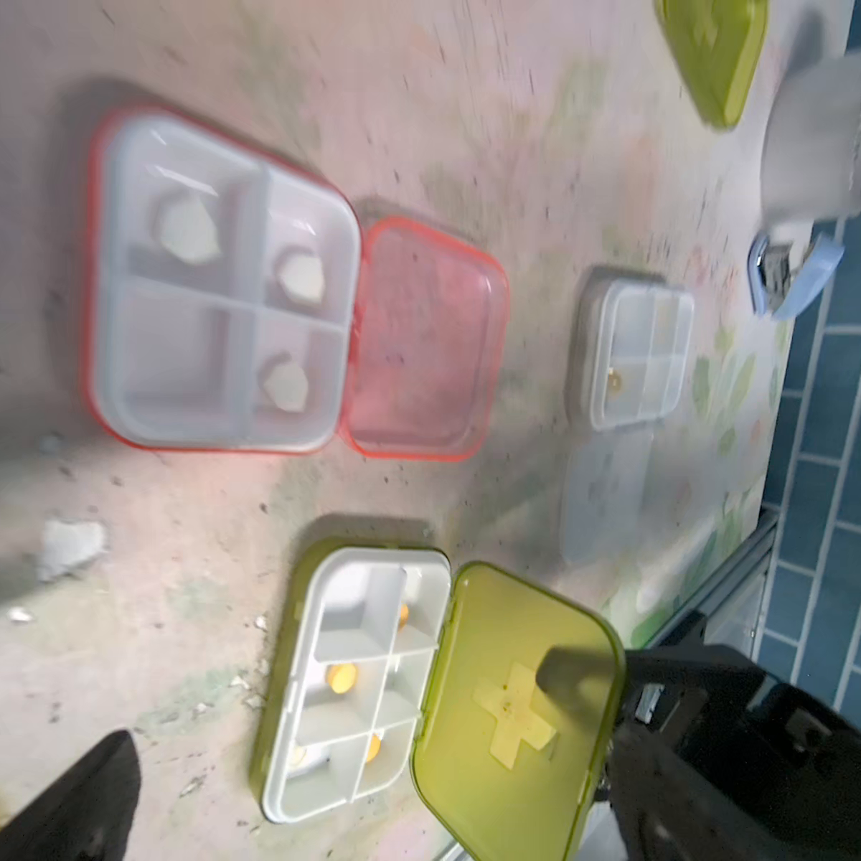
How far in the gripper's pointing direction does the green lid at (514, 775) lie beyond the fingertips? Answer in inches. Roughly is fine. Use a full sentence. Along the gripper's pointing direction, the green lid at (514, 775) lies ahead of the fingertips by 2 inches.
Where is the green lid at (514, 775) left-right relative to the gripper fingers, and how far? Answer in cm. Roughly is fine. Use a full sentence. To be in line with the green lid at (514, 775), the fingertips should slide 5 centimeters right.
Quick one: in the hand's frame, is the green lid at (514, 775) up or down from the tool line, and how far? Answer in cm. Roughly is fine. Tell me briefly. You'd move 8 centimeters down.
